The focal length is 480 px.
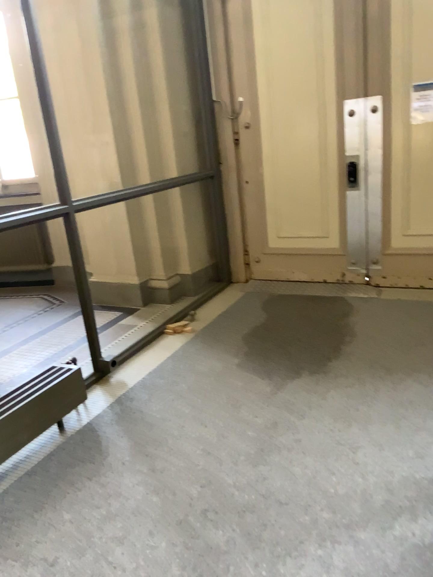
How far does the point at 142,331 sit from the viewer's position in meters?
3.93

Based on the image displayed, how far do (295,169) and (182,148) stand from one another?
107cm

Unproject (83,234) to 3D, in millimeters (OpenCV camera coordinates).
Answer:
(-1294, -506, 4629)

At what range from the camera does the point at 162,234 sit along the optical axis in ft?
15.0

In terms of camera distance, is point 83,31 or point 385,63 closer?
point 385,63

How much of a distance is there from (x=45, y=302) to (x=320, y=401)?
3.29 meters

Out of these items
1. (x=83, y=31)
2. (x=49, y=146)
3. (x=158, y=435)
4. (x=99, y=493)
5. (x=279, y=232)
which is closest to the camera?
(x=99, y=493)

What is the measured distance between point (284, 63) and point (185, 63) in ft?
2.99

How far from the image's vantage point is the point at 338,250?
440 cm

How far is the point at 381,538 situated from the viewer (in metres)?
1.74

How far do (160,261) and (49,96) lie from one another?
2.08 metres

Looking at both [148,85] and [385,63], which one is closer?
[385,63]

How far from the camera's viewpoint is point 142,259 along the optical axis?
4477mm

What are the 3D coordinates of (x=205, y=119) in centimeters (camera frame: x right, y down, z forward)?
(-12, -159, 455)

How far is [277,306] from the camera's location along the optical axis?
4172 mm

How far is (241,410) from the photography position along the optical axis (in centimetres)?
265

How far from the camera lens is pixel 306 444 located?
2.30 metres

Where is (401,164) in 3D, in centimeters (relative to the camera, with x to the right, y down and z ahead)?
(150, -100, 391)

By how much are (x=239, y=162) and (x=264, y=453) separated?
9.93 feet

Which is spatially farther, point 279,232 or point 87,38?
point 279,232

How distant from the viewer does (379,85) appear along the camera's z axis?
12.5ft

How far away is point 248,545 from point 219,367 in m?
1.47

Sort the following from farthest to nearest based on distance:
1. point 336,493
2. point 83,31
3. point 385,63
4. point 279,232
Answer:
point 279,232
point 83,31
point 385,63
point 336,493
